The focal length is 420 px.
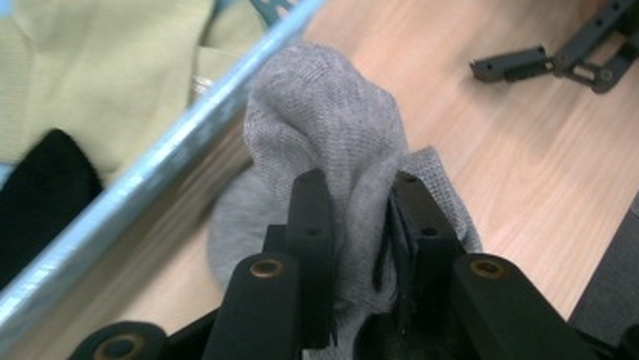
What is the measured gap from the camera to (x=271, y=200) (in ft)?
0.64

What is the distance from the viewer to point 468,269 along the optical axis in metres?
0.07

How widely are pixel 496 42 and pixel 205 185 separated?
204mm

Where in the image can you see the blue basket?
(149, 197)

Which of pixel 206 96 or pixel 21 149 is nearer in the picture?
pixel 206 96

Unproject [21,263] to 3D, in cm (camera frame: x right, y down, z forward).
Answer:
(-12.0, 3.4, 16.4)

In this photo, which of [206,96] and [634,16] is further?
[634,16]

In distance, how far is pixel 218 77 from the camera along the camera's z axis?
18.5 centimetres

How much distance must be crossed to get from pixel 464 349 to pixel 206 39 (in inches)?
7.16

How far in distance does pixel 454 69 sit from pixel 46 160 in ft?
0.74

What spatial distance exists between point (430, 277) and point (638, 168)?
0.28 meters

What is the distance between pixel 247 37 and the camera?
0.20 metres

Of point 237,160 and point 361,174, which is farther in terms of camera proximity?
point 237,160

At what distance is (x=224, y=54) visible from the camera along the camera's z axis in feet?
0.61

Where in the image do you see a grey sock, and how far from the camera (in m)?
[330, 128], 0.104 m

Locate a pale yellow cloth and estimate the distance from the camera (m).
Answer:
[92,54], 0.191 m

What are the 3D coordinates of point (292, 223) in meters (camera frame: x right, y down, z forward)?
(-0.005, 0.009, 0.083)

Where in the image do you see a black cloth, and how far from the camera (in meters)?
(6, 214), 0.167 meters

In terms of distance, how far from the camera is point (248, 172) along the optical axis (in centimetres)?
20.7

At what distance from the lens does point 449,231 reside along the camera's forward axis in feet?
0.26

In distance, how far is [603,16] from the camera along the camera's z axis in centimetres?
21.2
